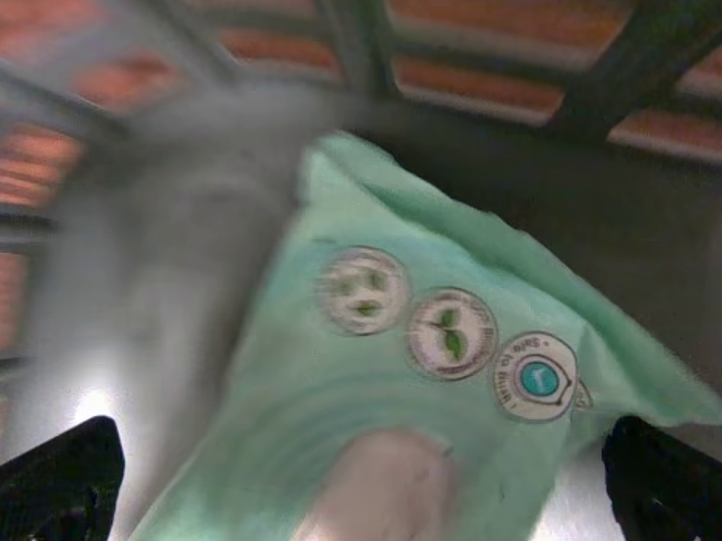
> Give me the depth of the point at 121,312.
about 11.7 cm
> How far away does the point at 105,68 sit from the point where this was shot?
about 8.1 cm
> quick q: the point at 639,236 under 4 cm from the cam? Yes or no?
no
